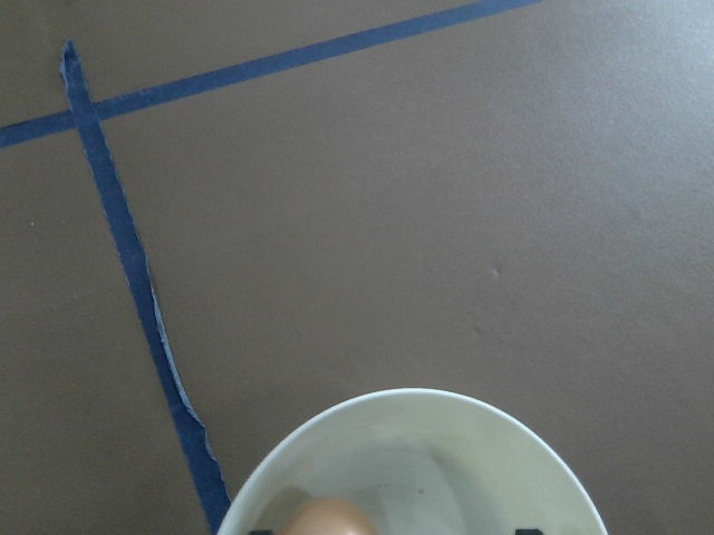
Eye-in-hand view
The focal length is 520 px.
How far is the spot at pixel <658, 59> from me, looking through this camera?
[A] 28.2 centimetres
[B] 55.3 centimetres
[C] 108.4 centimetres
[D] 14.4 centimetres
Answer: [A] 28.2 centimetres
So how far away from us is the spot at pixel <55, 54> in this picture?
[A] 23.3 centimetres
[B] 10.9 centimetres
Answer: [A] 23.3 centimetres
how about the spot at pixel <136, 69>, is it farther than 10 centimetres from the camera
[A] Yes
[B] No
Answer: [A] Yes
Answer this for the image: the spot at pixel <414, 77> closer to the camera than the spot at pixel <436, 287>?
[A] No
[B] Yes
Answer: [A] No
Guess how far the spot at pixel <418, 44> is from the lens.
[A] 26.3 centimetres
[B] 57.0 centimetres
Answer: [A] 26.3 centimetres
How far does the spot at pixel <256, 149> lie from the point of view of this shot?
[A] 11.4 centimetres
[B] 5.6 centimetres
[C] 23.1 centimetres
Answer: [C] 23.1 centimetres
How far do you reckon the spot at pixel <418, 44> is from the spot at pixel <256, 149>?
[A] 5.7 centimetres
[B] 10.3 centimetres
[C] 3.2 centimetres
Answer: [B] 10.3 centimetres
